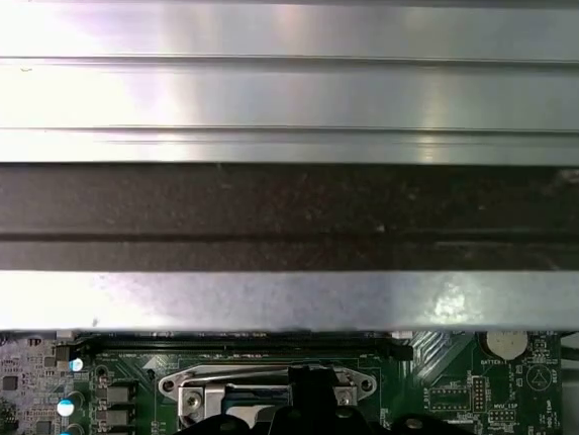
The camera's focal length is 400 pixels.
- Could you work out the distance between the point at (x=328, y=346) and the point at (x=216, y=7)?
[a] 188 mm [b] 116 mm
- [a] 188 mm
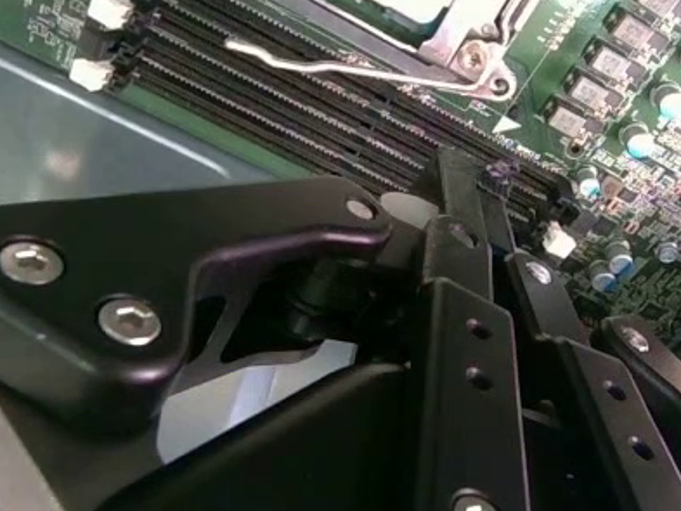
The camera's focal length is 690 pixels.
- Could you work out the distance between the point at (x=259, y=492) and the point at (x=357, y=196)?
[a] 15 mm [b] 30 mm [c] 8 mm [d] 58 mm
- [d] 58 mm
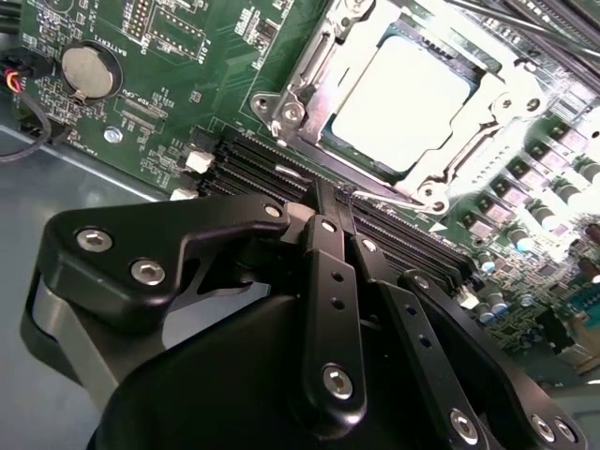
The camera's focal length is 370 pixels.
- Could you work out the distance between the point at (x=36, y=154) and the point at (x=321, y=428)?
[a] 168 mm [b] 351 mm [c] 243 mm
- [a] 168 mm
